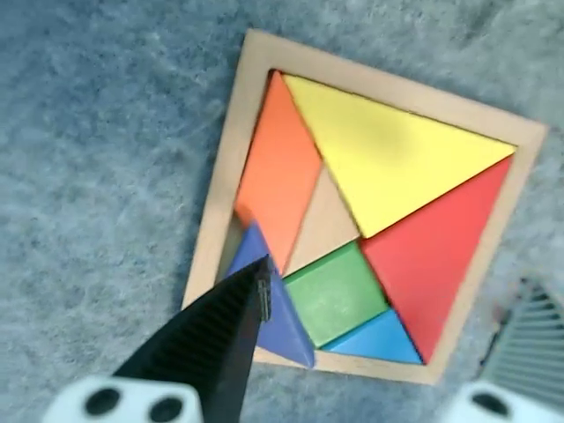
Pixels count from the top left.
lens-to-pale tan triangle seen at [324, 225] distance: 154 mm
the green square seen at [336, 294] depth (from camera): 162 mm
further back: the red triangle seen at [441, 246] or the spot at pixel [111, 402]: the red triangle seen at [441, 246]
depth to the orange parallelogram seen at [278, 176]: 146 mm
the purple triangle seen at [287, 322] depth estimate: 160 mm
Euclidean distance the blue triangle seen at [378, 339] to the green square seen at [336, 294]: 30 mm
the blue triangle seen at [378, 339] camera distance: 171 mm
